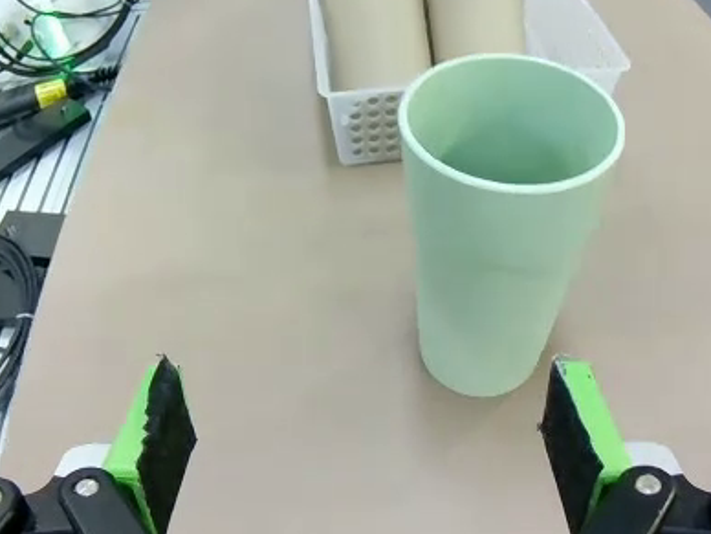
the green cup is the destination; in depth from the camera, the white basket at (570,35) goes closer
Vertical direction of the green cup from the white basket at (570,35) in the frame: down
